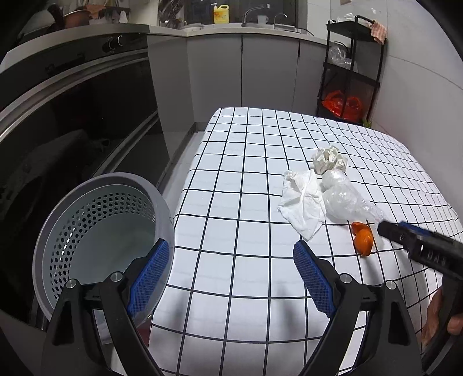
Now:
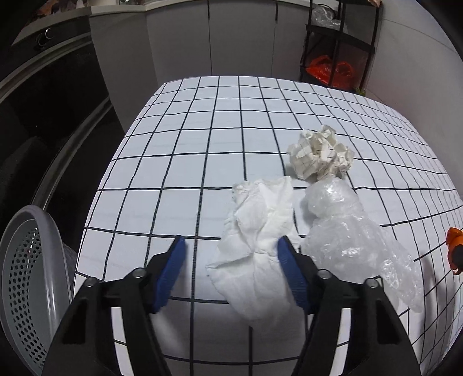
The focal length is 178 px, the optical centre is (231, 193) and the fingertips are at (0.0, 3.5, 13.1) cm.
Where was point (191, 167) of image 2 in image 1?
[258, 163]
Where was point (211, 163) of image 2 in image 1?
[269, 162]
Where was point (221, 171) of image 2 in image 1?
[275, 167]
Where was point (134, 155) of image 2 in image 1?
[215, 153]
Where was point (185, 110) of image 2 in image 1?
[243, 130]
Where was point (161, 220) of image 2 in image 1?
[246, 185]
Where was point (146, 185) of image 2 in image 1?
[231, 169]
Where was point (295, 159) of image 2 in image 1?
[316, 161]
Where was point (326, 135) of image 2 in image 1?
[332, 150]
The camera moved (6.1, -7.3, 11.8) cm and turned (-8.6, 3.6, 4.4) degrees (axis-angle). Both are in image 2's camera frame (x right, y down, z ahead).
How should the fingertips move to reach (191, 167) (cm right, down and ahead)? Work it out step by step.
Match in image 1: (258, 163)
Lens distortion: small
Without the rotation = (258, 163) rotated by (8.6, -3.6, -4.4) degrees = (244, 133)
Shift in x = 244 - 191 = 53 px
Pixels from centre = 244 - 231 = 13 px
Depth = (focal length * move right - pixels from centre * move ahead) / shift = (178 * 6.1 - 13 * 11.8) / 53 = (1085.8 - 153.4) / 53 = 932.4 / 53 = 17.6 cm
Right of the camera ~ -4.1 cm
Down from the camera ~ -2.7 cm
Offset = (right, down, depth) - fingertips = (-4.1, -2.7, 17.6) - (0.0, 3.5, 13.1) = (-4.1, -6.2, 4.5) cm
If I closed now, would that point be between the fingertips? no
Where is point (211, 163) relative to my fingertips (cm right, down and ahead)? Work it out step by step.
Match in image 1: (269, 162)
Lens distortion: small
Without the rotation = (269, 162) rotated by (8.6, -3.6, -4.4) degrees = (255, 132)
Shift in x = 255 - 211 = 44 px
Pixels from centre = 255 - 231 = 24 px
Depth = (focal length * move right - pixels from centre * move ahead) / shift = (178 * 6.1 - 24 * 11.8) / 44 = (1085.8 - 283.2) / 44 = 802.6 / 44 = 18.2 cm
Right of the camera = (x - centre x) * depth / focal length = (211 - 231) * 18.2 / 178 = -2.0 cm
Down from the camera = (y - centre y) * depth / focal length = (163 - 193) * 18.2 / 178 = -3.1 cm
Offset = (right, down, depth) - fingertips = (-2.0, -3.1, 18.2) - (0.0, 3.5, 13.1) = (-2.0, -6.6, 5.1) cm
If I closed now, would that point be between the fingertips? no
